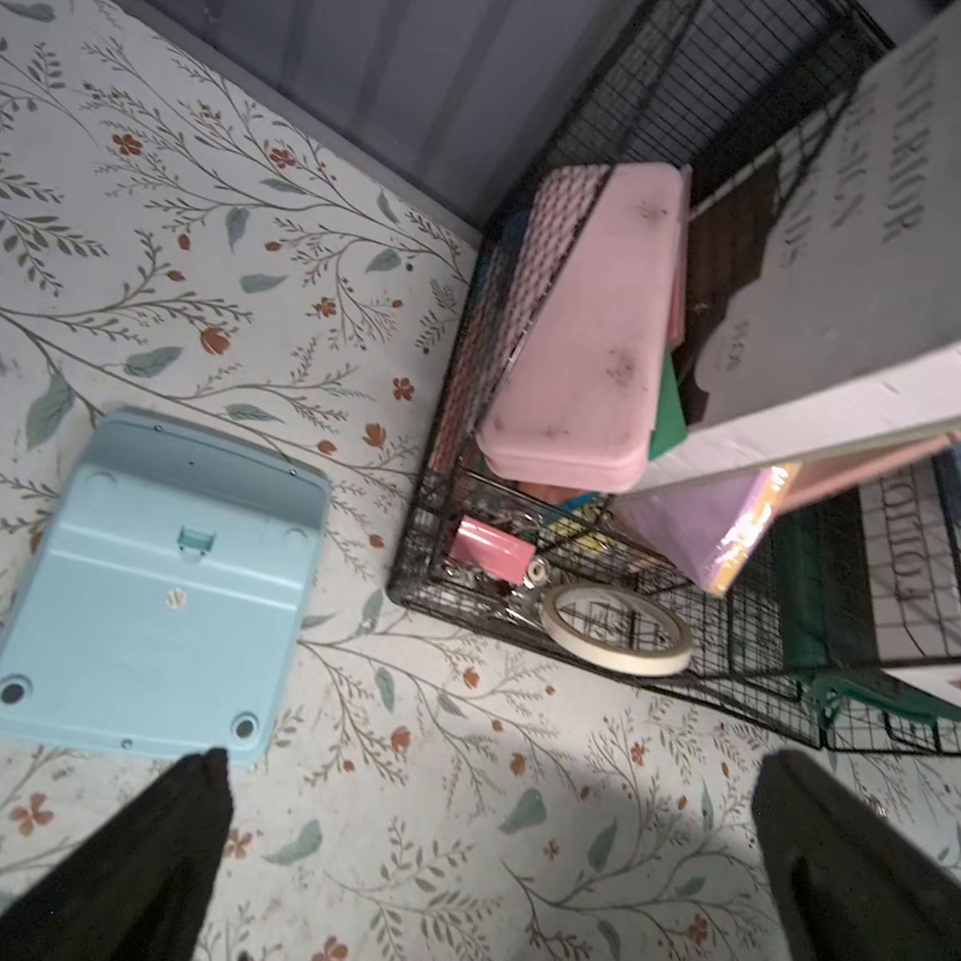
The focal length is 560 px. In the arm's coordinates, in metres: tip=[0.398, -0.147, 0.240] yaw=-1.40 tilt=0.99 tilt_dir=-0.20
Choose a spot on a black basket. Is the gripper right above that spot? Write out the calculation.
Black basket: at (742, 56)
Going straight down, the gripper lands at: (266, 749)
Error right in the image ≈ 0.188 m
Error up in the image ≈ 0.354 m
Image right, in the arm's axes = (cos(yaw), sin(yaw)) = (cos(-1.40), sin(-1.40)) = (0.170, -0.985)
Image up, in the arm's axes = (-sin(yaw), cos(yaw)) = (0.985, 0.170)
Move = error right × image right + error up × image up = 0.188 × (0.170, -0.985) + 0.354 × (0.985, 0.170) = (0.381, -0.125) m
New position = tip + move = (0.398, -0.147) + (0.381, -0.125) = (0.779, -0.272) m
Distance to move = √(0.381² + (-0.125)²) = 0.401 m
Lined up (within 0.02 m)? 0.401 ≥ 0.02, so no
